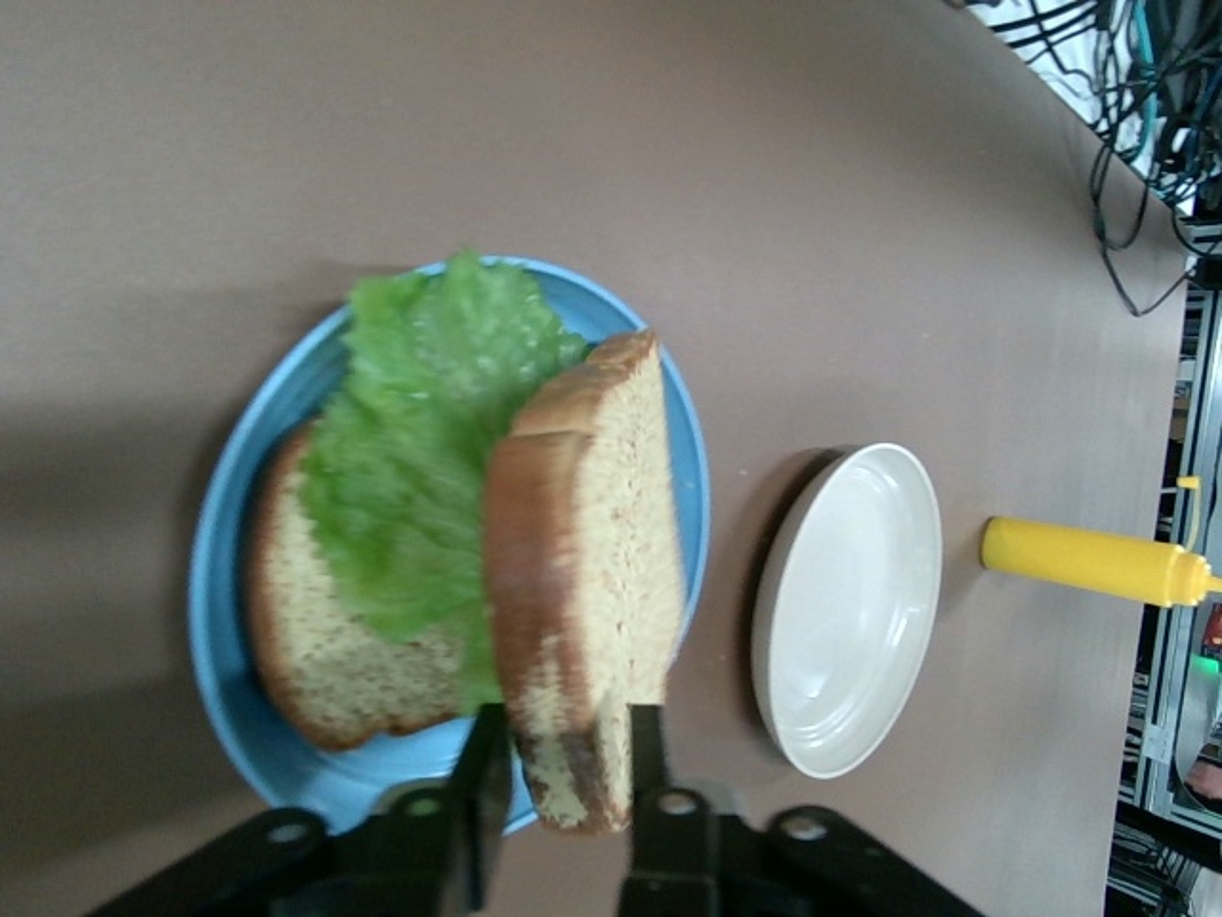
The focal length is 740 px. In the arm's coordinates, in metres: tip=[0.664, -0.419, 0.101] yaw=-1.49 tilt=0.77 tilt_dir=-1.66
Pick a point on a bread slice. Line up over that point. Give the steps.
Bread slice: at (346, 686)
Spot straight below the gripper: (395, 638)
Gap right in the picture: about -0.012 m
Gap up in the picture: about -0.015 m
Picture right, in the arm's axes = (cos(yaw), sin(yaw)) = (cos(-1.49), sin(-1.49)) = (0.081, -0.997)
Picture up, in the arm's axes = (-sin(yaw), cos(yaw)) = (0.997, 0.081)
Move = gap right * picture right + gap up * picture up = -0.012 * (0.081, -0.997) + (-0.015) * (0.997, 0.081) = (-0.016, 0.011) m
Goal = tip + move = (0.664, -0.419) + (-0.016, 0.011) = (0.648, -0.408) m
Length of the move = sqrt((-0.016)^2 + 0.011^2) = 0.019 m
Already lined up (within 0.02 m)? 0.019 < 0.02, so yes
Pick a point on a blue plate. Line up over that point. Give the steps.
Blue plate: at (337, 784)
Spot straight below the gripper: (395, 638)
Gap right in the picture: about -0.015 m
Gap up in the picture: about -0.052 m
Picture right, in the arm's axes = (cos(yaw), sin(yaw)) = (cos(-1.49), sin(-1.49)) = (0.081, -0.997)
Picture up, in the arm's axes = (-sin(yaw), cos(yaw)) = (0.997, 0.081)
Move = gap right * picture right + gap up * picture up = -0.015 * (0.081, -0.997) + (-0.052) * (0.997, 0.081) = (-0.053, 0.011) m
Goal = tip + move = (0.664, -0.419) + (-0.053, 0.011) = (0.611, -0.408) m
Length of the move = sqrt((-0.053)^2 + 0.011^2) = 0.054 m
Already lined up (within 0.02 m)? 0.054 >= 0.02, so no
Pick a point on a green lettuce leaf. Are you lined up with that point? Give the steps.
Green lettuce leaf: at (451, 348)
Spot straight below the gripper: (395, 638)
Gap right in the picture: about 0.016 m
Gap up in the picture: about 0.085 m
Picture right, in the arm's axes = (cos(yaw), sin(yaw)) = (cos(-1.49), sin(-1.49)) = (0.081, -0.997)
Picture up, in the arm's axes = (-sin(yaw), cos(yaw)) = (0.997, 0.081)
Move = gap right * picture right + gap up * picture up = 0.016 * (0.081, -0.997) + 0.085 * (0.997, 0.081) = (0.086, -0.009) m
Goal = tip + move = (0.664, -0.419) + (0.086, -0.009) = (0.750, -0.428) m
Length of the move = sqrt(0.086^2 + (-0.009)^2) = 0.086 m
Lined up (within 0.02 m)? 0.086 >= 0.02, so no
